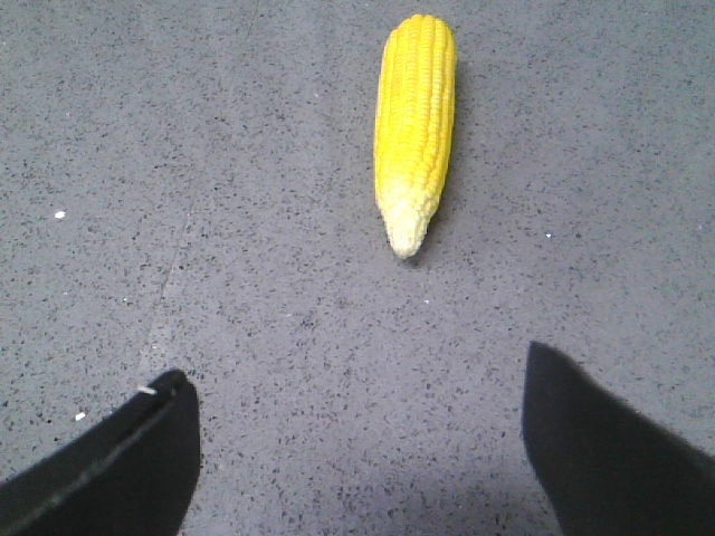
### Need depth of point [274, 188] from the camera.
about 13.9 inches

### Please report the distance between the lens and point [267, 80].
about 16.1 inches

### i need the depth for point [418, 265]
about 12.5 inches

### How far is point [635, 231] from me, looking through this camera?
about 13.0 inches

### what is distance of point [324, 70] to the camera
about 16.4 inches

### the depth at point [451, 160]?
about 14.3 inches

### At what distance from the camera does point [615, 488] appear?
about 3.2 inches

